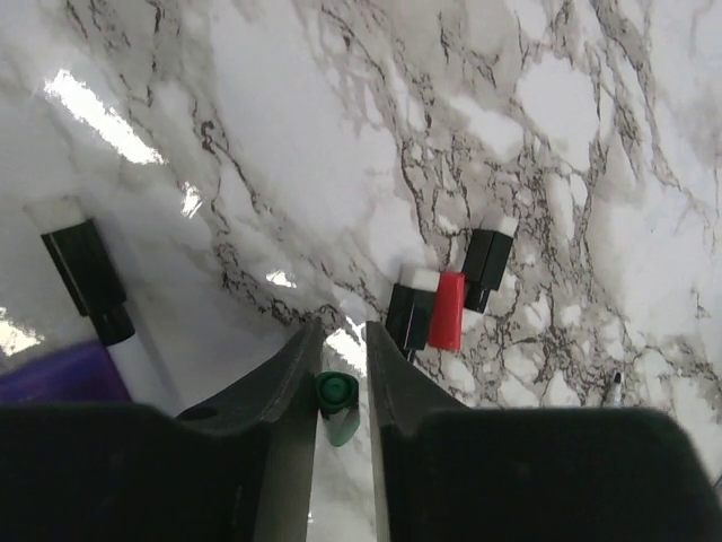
- Robot, how far forward along the gripper's axis is the reddish cap from your fingertips? Tell me briefly.
- 13 millimeters ahead.
- What is the fingertip distance to the marker pen at pixel 71,237? Tell me briefly.
- Around 83 millimeters, I'd say.
- Exercise: find the lateral displacement from the fingertips to the reddish cap. Tell me briefly.
- 38 millimeters to the right, roughly.
